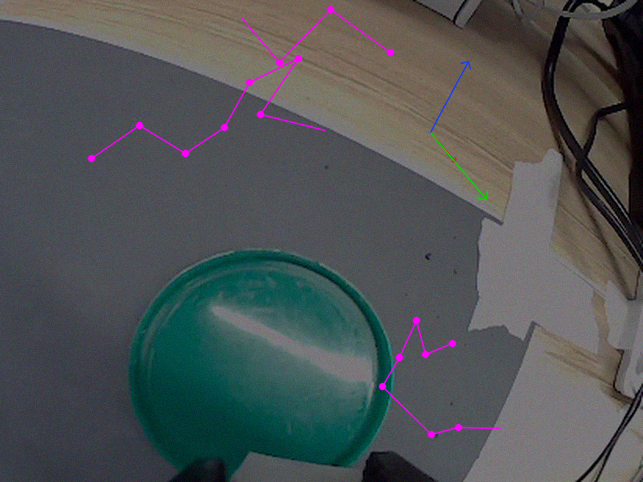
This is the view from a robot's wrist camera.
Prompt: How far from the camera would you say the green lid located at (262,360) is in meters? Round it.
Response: 0.14

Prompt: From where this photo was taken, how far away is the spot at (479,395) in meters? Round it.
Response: 0.15

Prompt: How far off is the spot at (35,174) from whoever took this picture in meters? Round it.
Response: 0.14

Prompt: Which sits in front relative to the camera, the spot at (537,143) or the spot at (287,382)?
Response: spot at (287,382)

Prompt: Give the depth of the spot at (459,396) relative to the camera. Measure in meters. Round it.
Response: 0.15

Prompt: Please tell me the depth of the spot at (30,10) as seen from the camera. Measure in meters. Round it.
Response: 0.16

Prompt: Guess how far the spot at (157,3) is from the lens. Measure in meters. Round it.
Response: 0.17

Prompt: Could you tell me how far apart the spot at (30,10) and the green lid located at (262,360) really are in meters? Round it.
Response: 0.23

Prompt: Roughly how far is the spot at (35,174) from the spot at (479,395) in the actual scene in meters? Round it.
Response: 0.20

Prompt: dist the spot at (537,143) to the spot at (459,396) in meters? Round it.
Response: 0.12

